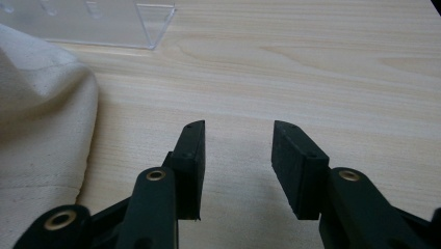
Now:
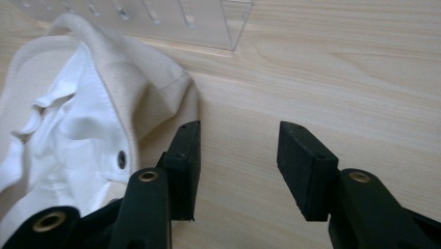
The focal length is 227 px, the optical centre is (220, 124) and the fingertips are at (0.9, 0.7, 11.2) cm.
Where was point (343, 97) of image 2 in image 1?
[278, 86]
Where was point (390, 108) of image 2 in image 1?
[328, 93]
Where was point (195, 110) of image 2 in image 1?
[92, 109]
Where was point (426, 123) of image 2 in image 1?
[368, 105]
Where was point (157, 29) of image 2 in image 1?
[58, 30]
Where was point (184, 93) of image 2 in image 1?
[74, 84]
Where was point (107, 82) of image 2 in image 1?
out of view
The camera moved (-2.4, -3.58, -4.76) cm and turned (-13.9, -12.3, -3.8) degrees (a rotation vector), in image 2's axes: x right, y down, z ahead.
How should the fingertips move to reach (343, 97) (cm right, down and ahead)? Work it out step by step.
Match in image 1: (278, 86)
Lens distortion: small
With the camera's turn undone = (278, 86) rotated by (13.9, 12.3, 3.8) degrees = (346, 26)
Shift in y = 26 − 97 = -71 px
Pixels from centre = 26 − 124 = -98 px
Depth = (focal length × move down − pixels from centre × move ahead) / shift = (227 × (-3.58) − (-98) × (-4.76)) / (-71) = (-812.66 − 466.48) / (-71) = -1279.14 / (-71) = 18.0 cm
Right of the camera ≈ 9.9 cm
Down from the camera ≈ -2.2 cm
From the fingertips = (right, down, depth) − fingertips = (9.9, -2.2, 18.0) − (0.9, 0.7, 11.2) = (9.0, -2.9, 6.8) cm
Would the fingertips close on that exact spot? no
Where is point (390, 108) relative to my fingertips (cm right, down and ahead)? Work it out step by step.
Match in image 1: (328, 93)
Lens distortion: small
With the camera's turn undone = (328, 93) rotated by (13.9, 12.3, 3.8) degrees = (411, 35)
Shift in y = 35 − 108 = -73 px
Pixels from centre = 35 − 124 = -89 px
Depth = (focal length × move down − pixels from centre × move ahead) / shift = (227 × (-3.58) − (-89) × (-4.76)) / (-73) = (-812.66 − 423.64) / (-73) = -1236.3 / (-73) = 16.9 cm
Right of the camera ≈ 12.8 cm
Down from the camera ≈ -1.2 cm
From the fingertips = (right, down, depth) − fingertips = (12.8, -1.2, 16.9) − (0.9, 0.7, 11.2) = (11.9, -1.9, 5.7) cm
Would the fingertips close on that exact spot? no
